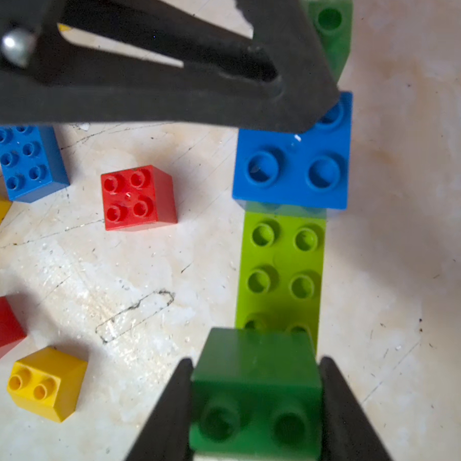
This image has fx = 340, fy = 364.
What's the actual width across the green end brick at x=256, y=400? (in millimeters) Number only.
31

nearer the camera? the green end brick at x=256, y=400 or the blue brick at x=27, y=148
green end brick

